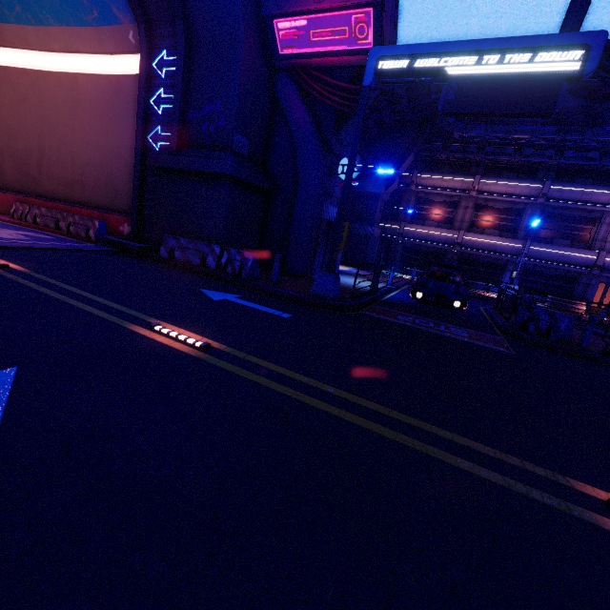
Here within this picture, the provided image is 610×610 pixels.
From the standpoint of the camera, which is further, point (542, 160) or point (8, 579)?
point (542, 160)

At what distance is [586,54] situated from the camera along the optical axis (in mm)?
6781

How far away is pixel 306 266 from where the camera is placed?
1401 cm

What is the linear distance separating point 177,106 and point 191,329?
1126 cm

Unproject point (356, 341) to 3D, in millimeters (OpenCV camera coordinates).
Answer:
(1126, 795, 6609)

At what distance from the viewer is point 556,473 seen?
333 cm

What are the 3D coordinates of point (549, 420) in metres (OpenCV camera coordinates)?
(3.65, 1.73, 4.56)

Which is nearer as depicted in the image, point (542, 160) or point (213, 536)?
point (213, 536)

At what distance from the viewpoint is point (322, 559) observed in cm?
197

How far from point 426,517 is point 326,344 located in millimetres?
3772

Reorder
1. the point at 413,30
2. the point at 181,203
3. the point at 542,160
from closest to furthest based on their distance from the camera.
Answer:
the point at 413,30 → the point at 181,203 → the point at 542,160

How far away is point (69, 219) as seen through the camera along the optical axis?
14.3 metres

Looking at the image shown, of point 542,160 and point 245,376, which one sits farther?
point 542,160

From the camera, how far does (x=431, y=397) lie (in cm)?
458

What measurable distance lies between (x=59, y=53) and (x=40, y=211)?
26.5 feet

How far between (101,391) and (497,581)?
3797 millimetres

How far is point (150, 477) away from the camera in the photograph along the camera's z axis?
2.33 m

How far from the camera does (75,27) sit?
45.8ft

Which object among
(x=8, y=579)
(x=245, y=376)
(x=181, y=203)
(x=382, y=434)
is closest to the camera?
(x=8, y=579)

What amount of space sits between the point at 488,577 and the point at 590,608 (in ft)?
2.08

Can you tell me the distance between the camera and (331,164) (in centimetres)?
1577

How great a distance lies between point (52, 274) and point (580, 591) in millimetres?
9929

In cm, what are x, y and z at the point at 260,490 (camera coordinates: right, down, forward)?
(-35, 146, 241)
